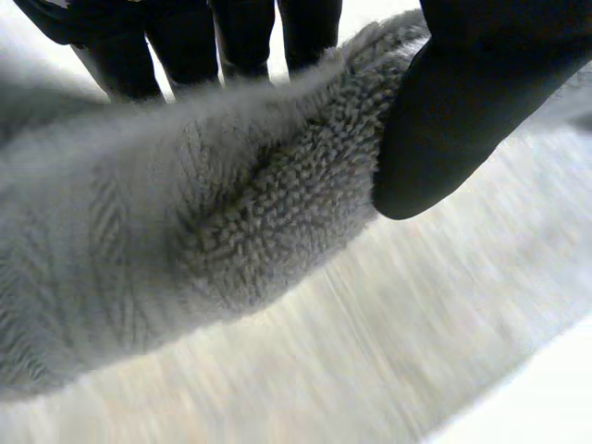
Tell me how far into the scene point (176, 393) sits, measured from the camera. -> About 488 millimeters
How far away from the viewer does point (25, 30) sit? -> About 535 millimeters
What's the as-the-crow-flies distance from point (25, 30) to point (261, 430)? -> About 673 millimeters
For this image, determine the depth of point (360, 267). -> About 578 millimeters
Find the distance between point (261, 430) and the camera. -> About 498 millimeters
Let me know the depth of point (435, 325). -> About 577 millimeters
